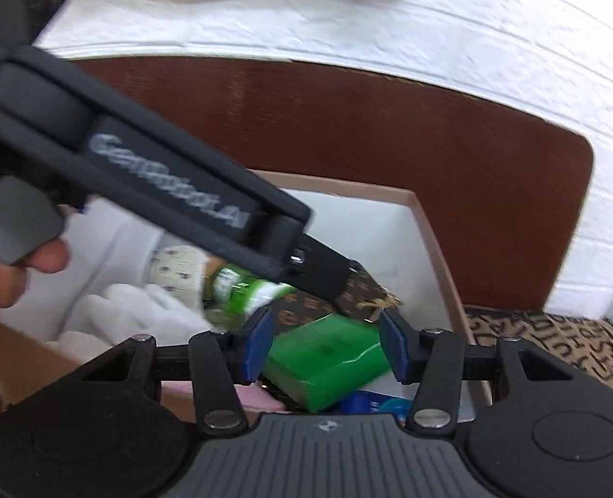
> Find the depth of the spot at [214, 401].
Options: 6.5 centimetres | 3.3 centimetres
6.5 centimetres
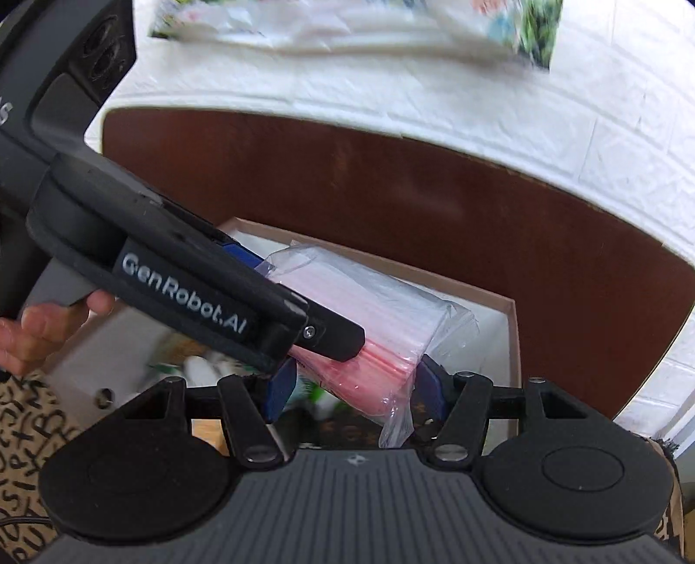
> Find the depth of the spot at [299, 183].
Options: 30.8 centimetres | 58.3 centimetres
30.8 centimetres
